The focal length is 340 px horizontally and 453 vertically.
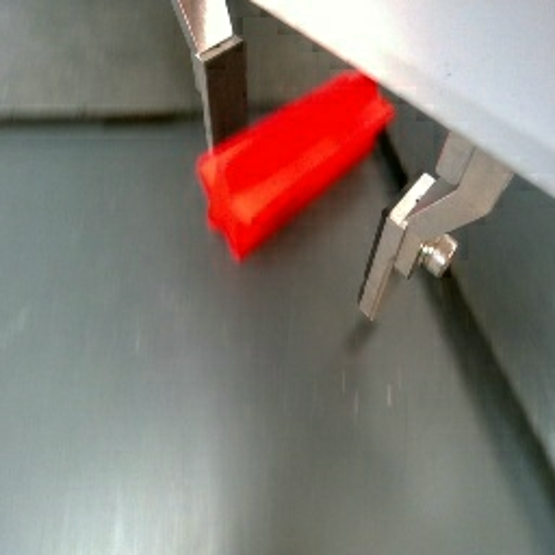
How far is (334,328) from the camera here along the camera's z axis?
0.452 feet

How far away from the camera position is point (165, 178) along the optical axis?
16.8 cm

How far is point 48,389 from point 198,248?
0.224ft

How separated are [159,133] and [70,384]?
110 mm

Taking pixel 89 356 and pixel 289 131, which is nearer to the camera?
pixel 89 356

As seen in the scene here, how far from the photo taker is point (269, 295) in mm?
142

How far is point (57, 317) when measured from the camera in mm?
128

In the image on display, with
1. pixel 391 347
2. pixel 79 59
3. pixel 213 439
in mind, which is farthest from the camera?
pixel 79 59

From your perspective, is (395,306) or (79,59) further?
(79,59)

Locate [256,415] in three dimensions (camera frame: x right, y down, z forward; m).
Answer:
(-0.005, 0.035, 0.118)

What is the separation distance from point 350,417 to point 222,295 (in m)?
0.061

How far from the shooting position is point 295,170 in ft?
0.490

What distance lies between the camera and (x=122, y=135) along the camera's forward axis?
180mm

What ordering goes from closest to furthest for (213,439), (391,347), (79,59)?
(213,439), (391,347), (79,59)

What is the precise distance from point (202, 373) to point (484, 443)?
103 mm

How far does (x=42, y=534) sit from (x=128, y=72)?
0.514 feet

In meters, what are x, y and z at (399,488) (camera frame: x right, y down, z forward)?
(0.043, 0.052, 0.111)

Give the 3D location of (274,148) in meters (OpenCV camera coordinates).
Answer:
(0.001, -0.042, 0.144)

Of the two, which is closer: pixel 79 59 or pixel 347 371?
pixel 347 371

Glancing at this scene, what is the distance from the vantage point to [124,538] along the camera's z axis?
0.098m

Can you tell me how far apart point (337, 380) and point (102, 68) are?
162mm

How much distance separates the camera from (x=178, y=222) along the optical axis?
15.6cm

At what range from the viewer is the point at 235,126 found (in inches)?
6.01
